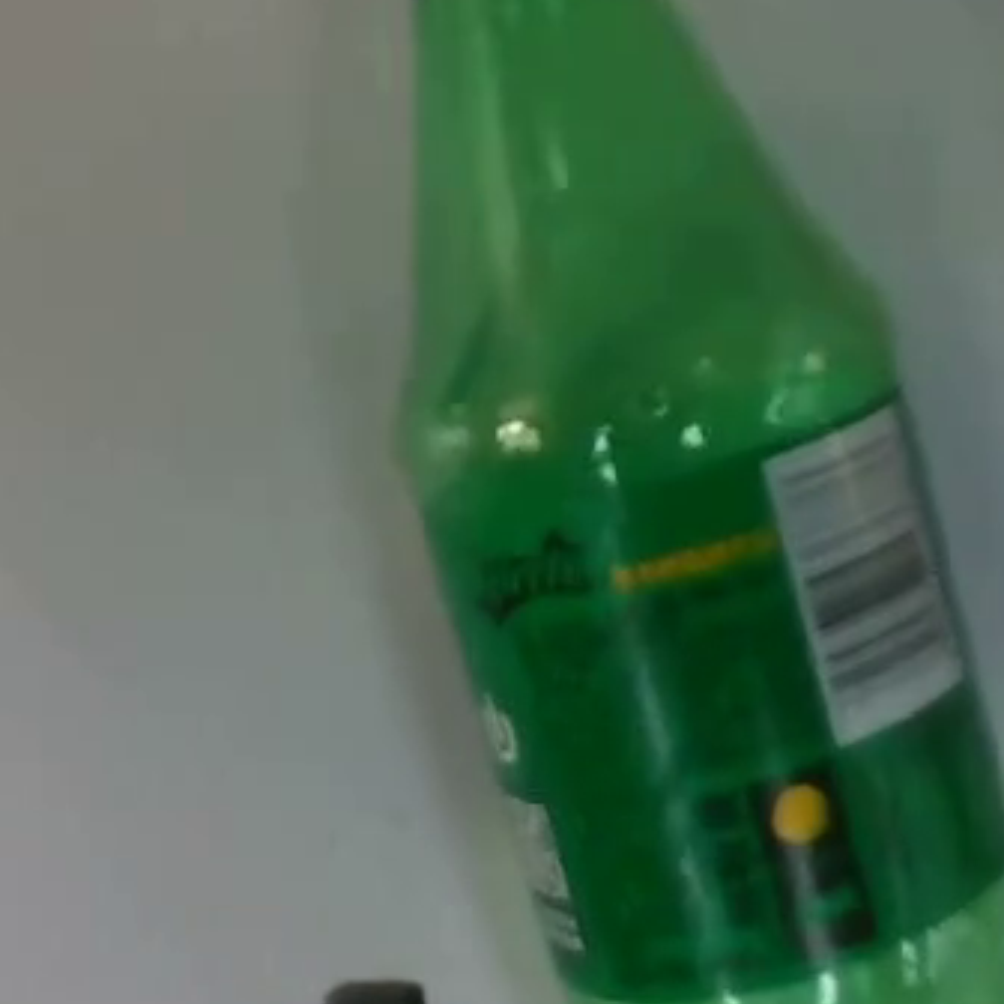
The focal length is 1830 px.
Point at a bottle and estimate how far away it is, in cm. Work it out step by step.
Position in the image: (655, 443)
Edges: (462, 642), (930, 522)
Size in pixels = √((930 - 462)² + (642 - 522)²) = 483 px
Real size ≈ 5.7 cm
Depth = focal length · real size / size in pixels = 1830 · 5.7 / 483 = 21.6 cm
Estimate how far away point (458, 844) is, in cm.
25.8
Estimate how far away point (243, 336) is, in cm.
24.7
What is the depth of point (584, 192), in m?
0.21
